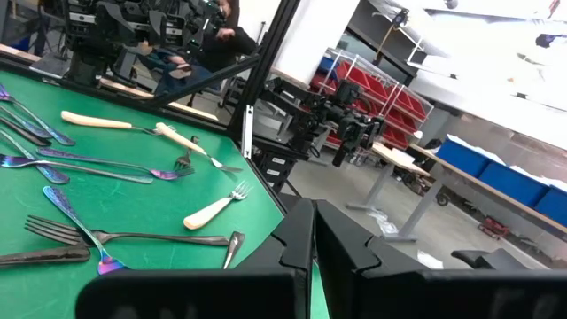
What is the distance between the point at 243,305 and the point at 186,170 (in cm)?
49.5

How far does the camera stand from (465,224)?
5.004 metres

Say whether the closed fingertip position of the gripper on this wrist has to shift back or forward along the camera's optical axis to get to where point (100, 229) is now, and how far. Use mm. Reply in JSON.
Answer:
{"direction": "forward", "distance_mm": 188}

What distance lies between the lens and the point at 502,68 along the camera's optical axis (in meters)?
5.057

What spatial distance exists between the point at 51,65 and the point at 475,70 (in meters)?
6.353

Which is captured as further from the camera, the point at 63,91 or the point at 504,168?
the point at 504,168

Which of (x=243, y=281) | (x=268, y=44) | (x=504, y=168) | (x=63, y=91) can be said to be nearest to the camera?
(x=243, y=281)

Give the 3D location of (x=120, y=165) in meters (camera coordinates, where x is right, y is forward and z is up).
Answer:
(-0.248, 0.426, -0.004)

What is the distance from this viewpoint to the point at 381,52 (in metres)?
5.854

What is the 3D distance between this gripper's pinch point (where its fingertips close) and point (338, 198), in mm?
3688

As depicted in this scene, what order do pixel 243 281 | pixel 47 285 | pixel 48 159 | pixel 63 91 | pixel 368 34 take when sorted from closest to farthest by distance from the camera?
pixel 243 281, pixel 47 285, pixel 48 159, pixel 63 91, pixel 368 34

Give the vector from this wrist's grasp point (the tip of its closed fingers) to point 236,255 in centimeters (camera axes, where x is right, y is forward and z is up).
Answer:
(-7.5, 25.8, -10.1)

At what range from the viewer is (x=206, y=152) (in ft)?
2.064

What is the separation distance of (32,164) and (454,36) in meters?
6.288

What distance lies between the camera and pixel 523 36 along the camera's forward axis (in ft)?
14.452

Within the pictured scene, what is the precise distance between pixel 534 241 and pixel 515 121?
79.35 inches

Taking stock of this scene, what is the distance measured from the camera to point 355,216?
3.412 meters

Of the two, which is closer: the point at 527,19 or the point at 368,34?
the point at 527,19

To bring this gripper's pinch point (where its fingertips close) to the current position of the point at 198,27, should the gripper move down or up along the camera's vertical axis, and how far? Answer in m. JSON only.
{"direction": "up", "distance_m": 0.277}

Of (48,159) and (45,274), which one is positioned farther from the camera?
(48,159)

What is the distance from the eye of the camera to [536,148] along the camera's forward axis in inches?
186.87

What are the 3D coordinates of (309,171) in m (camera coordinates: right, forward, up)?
(0.336, 4.179, -0.133)

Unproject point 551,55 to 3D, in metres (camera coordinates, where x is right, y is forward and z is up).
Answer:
(4.034, 4.330, 1.627)

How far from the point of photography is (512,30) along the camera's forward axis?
4453 mm

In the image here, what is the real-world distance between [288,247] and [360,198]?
13.868 feet

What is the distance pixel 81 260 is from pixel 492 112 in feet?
20.844

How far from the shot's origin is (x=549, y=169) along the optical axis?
15.008ft
